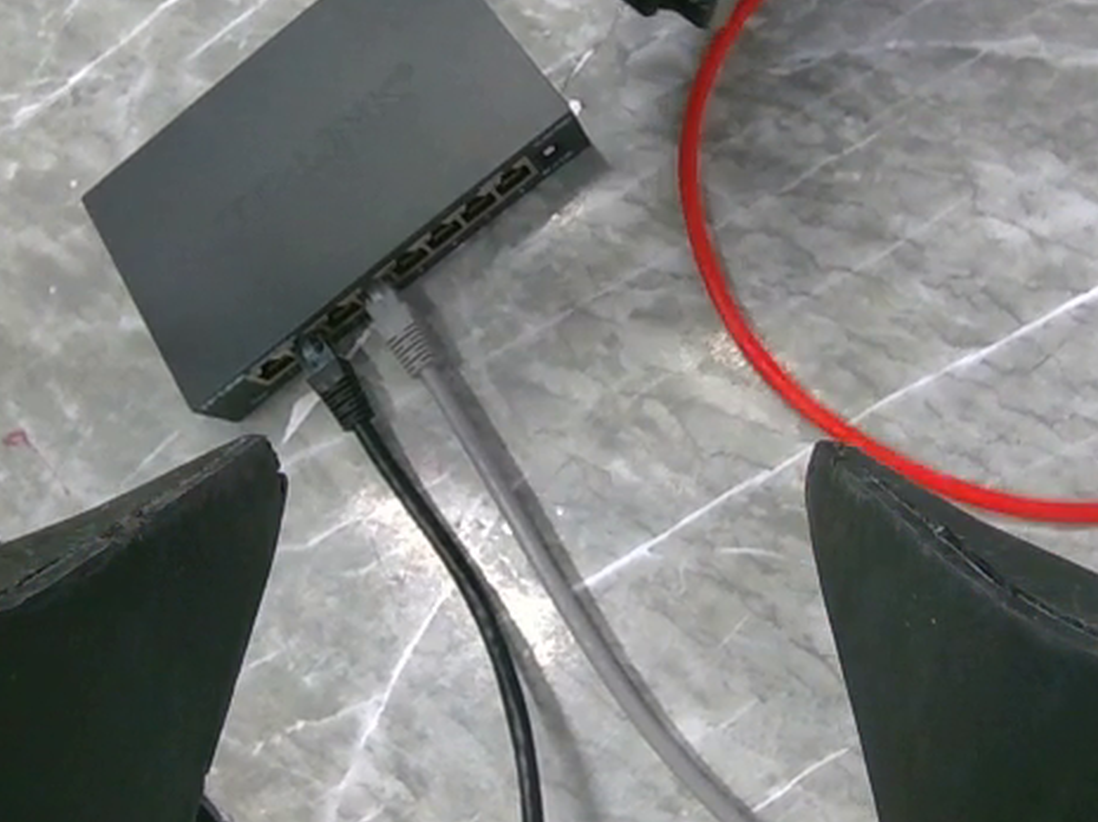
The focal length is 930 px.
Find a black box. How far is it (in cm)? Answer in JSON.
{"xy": [395, 116], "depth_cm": 30.9}
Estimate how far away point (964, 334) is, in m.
0.270
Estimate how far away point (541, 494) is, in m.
0.293
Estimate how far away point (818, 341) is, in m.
0.281
